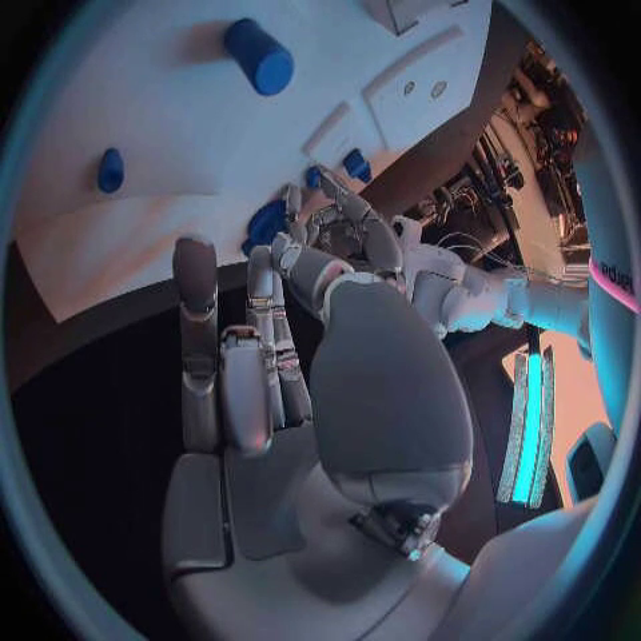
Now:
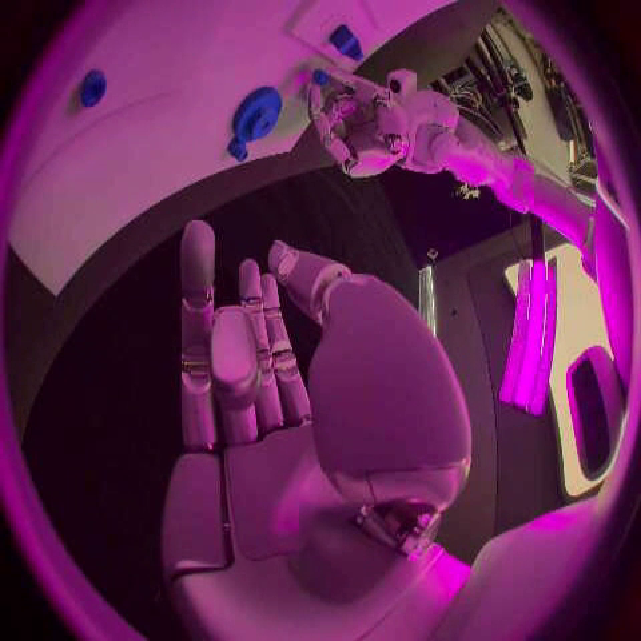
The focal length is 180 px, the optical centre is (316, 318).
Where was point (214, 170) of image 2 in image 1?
[226, 262]
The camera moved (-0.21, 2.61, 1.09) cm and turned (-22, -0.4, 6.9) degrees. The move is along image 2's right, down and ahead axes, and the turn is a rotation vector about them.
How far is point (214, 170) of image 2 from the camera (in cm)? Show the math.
Match in image 1: (226, 262)
Lens distortion: too large to triangulate
Depth by eye: about 17.7 cm
